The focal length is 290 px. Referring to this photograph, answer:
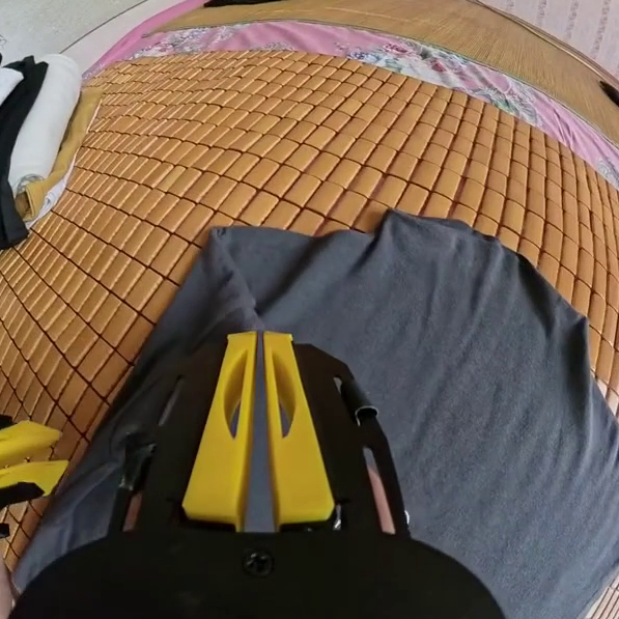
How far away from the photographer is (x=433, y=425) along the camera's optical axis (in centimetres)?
18.1

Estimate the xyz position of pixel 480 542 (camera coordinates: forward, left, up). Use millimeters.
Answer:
(145, -129, -156)

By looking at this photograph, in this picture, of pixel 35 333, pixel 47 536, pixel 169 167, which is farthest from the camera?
pixel 169 167

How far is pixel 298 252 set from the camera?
0.228m

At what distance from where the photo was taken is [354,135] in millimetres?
283

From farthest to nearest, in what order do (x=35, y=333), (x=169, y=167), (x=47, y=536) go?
1. (x=169, y=167)
2. (x=35, y=333)
3. (x=47, y=536)

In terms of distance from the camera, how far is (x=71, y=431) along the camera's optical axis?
0.589ft

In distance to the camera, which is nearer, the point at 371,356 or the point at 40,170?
the point at 371,356

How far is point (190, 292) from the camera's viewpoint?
8.68 inches

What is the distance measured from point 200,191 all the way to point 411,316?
0.737 feet

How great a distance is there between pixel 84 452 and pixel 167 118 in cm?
42.5

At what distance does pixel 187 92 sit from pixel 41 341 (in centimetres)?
41.3

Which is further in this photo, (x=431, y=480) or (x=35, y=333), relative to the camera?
(x=35, y=333)

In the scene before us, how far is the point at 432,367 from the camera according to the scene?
19.5 cm

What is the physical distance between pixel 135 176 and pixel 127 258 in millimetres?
122

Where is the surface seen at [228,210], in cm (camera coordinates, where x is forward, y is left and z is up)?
(25.2, 7.2, 9.1)

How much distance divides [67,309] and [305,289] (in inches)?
9.39

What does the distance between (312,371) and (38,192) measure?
42.7 cm

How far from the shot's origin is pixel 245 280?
0.728 ft

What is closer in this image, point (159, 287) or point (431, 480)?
point (431, 480)

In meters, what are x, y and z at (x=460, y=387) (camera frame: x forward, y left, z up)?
(0.189, -0.109, -0.052)

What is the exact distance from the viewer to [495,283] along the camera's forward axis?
0.697 feet

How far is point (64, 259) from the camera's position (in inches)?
9.91
